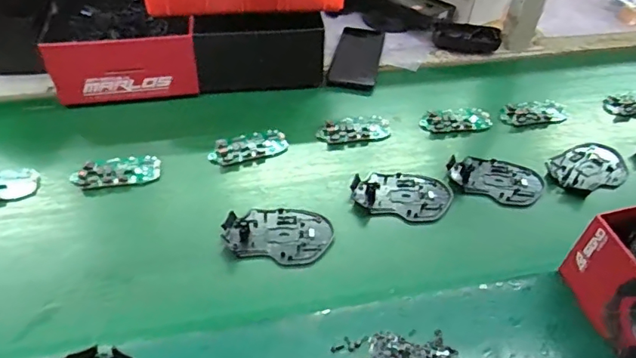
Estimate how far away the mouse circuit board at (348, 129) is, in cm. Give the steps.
Endpoints: (315, 134), (389, 127)
Actual size ≈ 10.0 cm
Size in the image = √((389 - 315)² + (134 - 127)²) = 74 px
Focal length ≈ 490 px
Distance from the camera = focal length × actual size / size in the image = 490 × 10.0 / 74 = 66.2 cm
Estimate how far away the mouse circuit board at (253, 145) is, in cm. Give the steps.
Endpoints: (207, 157), (287, 140)
Actual size ≈ 10.5 cm
Size in the image = √((287 - 207)² + (157 - 140)²) = 82 px
Distance from the camera = focal length × actual size / size in the image = 490 × 10.5 / 82 = 62.7 cm
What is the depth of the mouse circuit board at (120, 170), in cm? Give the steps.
Endpoints: (69, 177), (160, 167)
Actual size ≈ 11.0 cm
Size in the image = √((160 - 69)² + (177 - 167)²) = 92 px
Distance from the camera = focal length × actual size / size in the image = 490 × 11.0 / 92 = 58.6 cm
